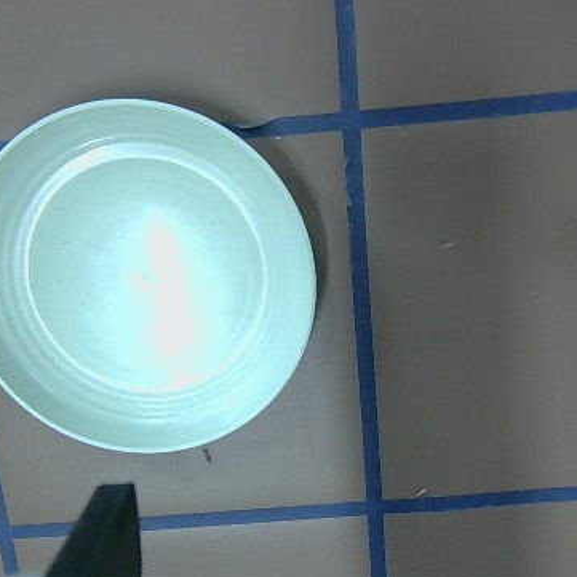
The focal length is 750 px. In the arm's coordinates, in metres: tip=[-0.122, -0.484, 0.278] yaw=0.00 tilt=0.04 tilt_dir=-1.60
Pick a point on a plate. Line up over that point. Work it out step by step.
Plate: at (138, 282)
Going straight down, the gripper lands at: (339, 267)
Gap right in the image ≈ -0.115 m
Gap up in the image ≈ -0.006 m
Image right, in the arm's axes = (cos(yaw), sin(yaw)) = (cos(0.00), sin(0.00)) = (1.000, 0.000)
Image up, in the arm's axes = (-sin(yaw), cos(yaw)) = (0.000, 1.000)
Move = gap right × image right + gap up × image up = -0.115 × (1.000, 0.000) + (-0.006) × (0.000, 1.000) = (-0.115, -0.006) m
Target = tip + move = (-0.122, -0.484) + (-0.115, -0.006) = (-0.237, -0.490) m
Length of the move = √((-0.115)² + (-0.006)²) = 0.115 m
Already lined up (within 0.02 m)? 0.115 ≥ 0.02, so no
